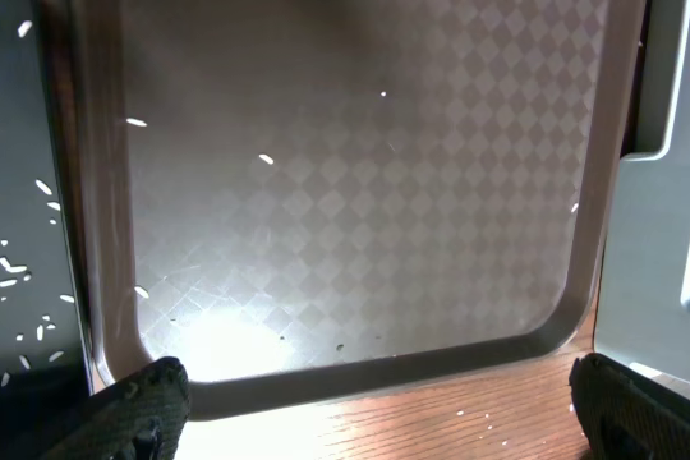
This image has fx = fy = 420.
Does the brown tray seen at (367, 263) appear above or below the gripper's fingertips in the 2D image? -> above
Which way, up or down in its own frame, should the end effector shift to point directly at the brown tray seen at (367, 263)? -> down
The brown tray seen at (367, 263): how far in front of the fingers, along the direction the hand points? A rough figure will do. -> about 13 centimetres
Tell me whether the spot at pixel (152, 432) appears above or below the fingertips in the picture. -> below
